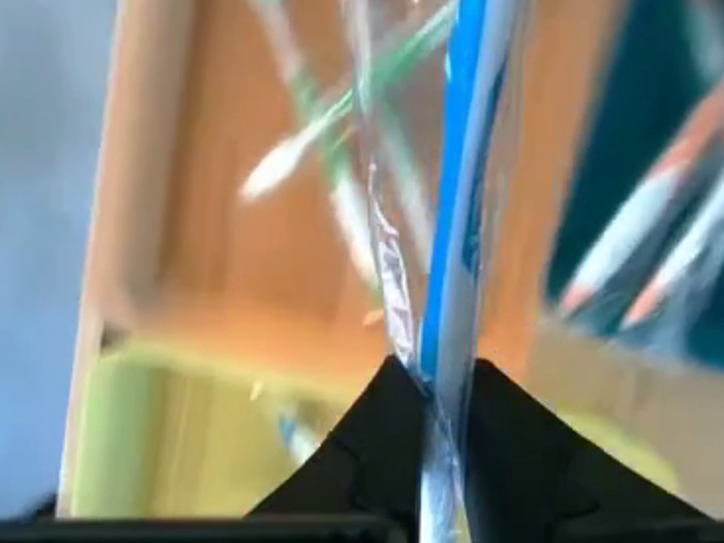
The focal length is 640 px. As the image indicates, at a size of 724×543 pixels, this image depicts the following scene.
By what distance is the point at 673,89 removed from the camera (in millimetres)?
266

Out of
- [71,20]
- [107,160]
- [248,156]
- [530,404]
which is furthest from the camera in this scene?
[71,20]

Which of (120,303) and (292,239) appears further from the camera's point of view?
(292,239)

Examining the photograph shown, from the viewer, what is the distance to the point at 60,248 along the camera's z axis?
4.267 ft

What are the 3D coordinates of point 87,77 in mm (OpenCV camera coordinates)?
(-527, -372, 1249)

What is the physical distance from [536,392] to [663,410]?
62 millimetres

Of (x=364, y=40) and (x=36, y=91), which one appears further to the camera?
(x=36, y=91)

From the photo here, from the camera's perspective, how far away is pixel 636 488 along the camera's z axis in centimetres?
6.2

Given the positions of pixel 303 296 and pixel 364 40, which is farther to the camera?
pixel 303 296

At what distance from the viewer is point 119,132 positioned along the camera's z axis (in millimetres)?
285

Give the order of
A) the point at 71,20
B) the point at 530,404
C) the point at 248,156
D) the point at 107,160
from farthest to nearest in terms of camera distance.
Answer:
the point at 71,20 → the point at 248,156 → the point at 107,160 → the point at 530,404

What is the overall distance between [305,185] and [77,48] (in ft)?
3.712

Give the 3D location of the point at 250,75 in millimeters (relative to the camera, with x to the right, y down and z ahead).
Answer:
(-54, -96, 317)

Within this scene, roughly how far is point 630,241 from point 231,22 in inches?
8.37

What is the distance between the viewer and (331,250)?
0.319 metres

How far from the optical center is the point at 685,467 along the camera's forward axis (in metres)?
0.302

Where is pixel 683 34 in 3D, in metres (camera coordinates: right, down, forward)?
(0.140, -0.103, 0.273)

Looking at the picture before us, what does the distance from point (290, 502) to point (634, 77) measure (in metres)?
0.256

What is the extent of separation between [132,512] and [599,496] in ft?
1.063

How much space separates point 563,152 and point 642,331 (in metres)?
0.099

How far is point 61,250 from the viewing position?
1301 millimetres

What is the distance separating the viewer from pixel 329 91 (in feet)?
0.997

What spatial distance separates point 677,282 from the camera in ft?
0.736
